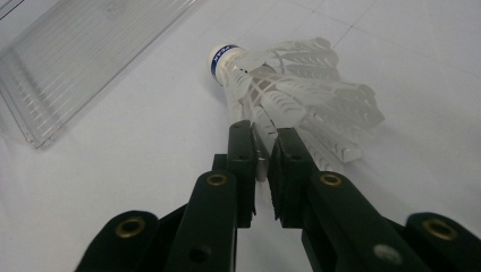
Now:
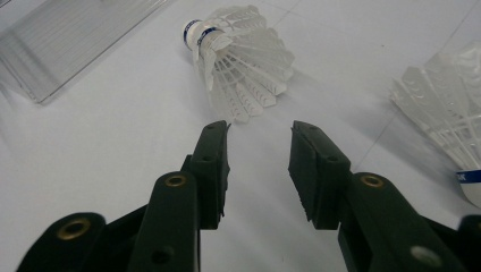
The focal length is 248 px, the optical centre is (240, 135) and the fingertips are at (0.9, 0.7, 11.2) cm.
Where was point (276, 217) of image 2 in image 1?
out of view
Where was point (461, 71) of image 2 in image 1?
out of view
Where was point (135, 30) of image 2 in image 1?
[149, 49]
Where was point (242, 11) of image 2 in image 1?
[302, 44]
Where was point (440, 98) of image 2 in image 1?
out of view
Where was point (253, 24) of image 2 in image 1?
[315, 59]
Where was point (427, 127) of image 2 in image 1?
out of view
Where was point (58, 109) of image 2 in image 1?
[59, 154]
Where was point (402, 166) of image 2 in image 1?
out of view
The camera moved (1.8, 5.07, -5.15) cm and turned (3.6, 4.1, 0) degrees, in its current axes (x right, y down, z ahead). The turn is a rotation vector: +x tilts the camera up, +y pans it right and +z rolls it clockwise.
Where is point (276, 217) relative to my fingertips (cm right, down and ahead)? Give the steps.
Match in image 1: out of view, so can't triangulate
Depth by eye: about 14.7 cm
Right of the camera = (x - centre x) * depth / focal length = (276 - 240) * 14.7 / 248 = 2.1 cm
Down from the camera = (y - centre y) * depth / focal length = (217 - 135) * 14.7 / 248 = 4.9 cm
Offset = (right, down, depth) - fingertips = (2.1, 4.9, 14.7) - (0.9, 0.7, 11.2) = (1.2, 4.2, 3.5) cm
Between the fingers? no
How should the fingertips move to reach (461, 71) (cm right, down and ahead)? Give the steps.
Match in image 1: out of view, so can't triangulate
Depth by eye: about 11.2 cm
Right of the camera: about 10.1 cm
Down from the camera: about -3.0 cm
Offset = (right, down, depth) - fingertips = (10.1, -3.0, 11.2) - (0.9, 0.7, 11.2) = (9.2, -3.7, 0.0) cm
Between the fingers? no
